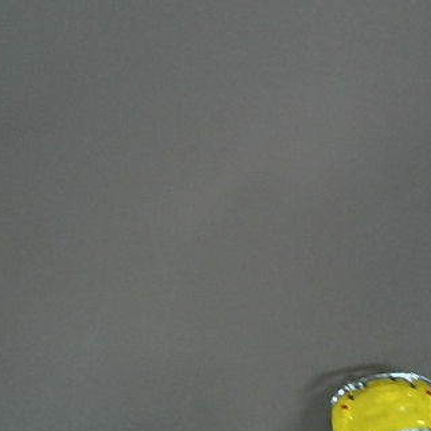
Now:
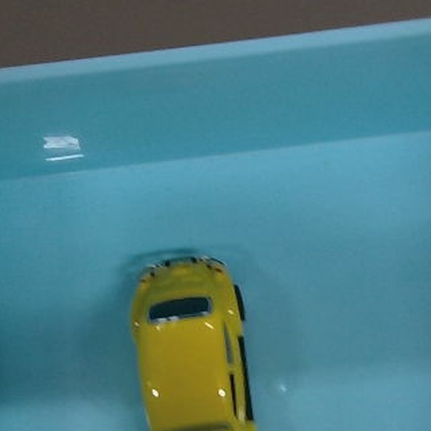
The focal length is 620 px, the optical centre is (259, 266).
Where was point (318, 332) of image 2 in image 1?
out of view
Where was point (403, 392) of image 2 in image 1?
out of view
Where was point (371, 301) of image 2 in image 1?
out of view
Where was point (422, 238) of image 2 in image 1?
out of view
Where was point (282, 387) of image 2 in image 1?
out of view
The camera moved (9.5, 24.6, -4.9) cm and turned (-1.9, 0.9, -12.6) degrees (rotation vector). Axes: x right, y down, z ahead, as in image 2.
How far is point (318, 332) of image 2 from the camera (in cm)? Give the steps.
In image 1: out of view, so can't triangulate
Depth by eye ~ 28.9 cm
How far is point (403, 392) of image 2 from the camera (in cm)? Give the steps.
In image 1: out of view, so can't triangulate
Depth by eye ~ 28.8 cm
